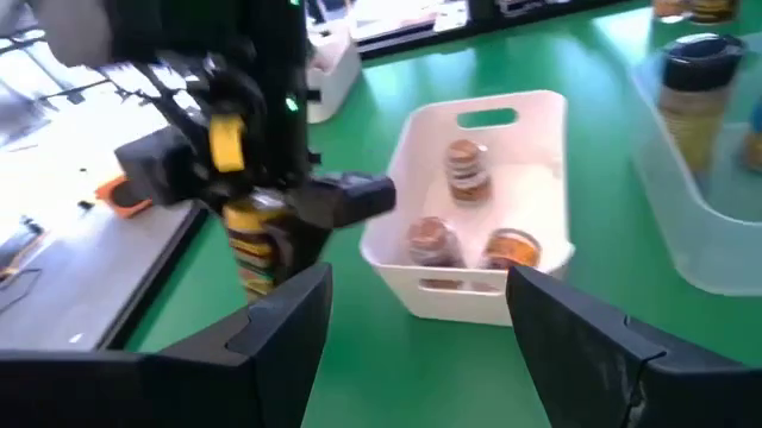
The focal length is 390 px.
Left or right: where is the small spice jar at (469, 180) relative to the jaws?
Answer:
Right for the small spice jar at (469, 180).
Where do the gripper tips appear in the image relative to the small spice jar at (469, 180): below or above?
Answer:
The gripper tips appear below the small spice jar at (469, 180) in the image.
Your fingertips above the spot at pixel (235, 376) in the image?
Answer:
Yes.
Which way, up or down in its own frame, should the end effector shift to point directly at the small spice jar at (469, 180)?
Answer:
It's down.
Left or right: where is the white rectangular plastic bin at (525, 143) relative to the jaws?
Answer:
Right for the white rectangular plastic bin at (525, 143).
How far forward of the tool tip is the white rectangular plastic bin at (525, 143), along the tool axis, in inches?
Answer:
11.0 in from the fingertips.
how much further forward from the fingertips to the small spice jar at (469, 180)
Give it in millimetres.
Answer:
Roughly 245 mm.
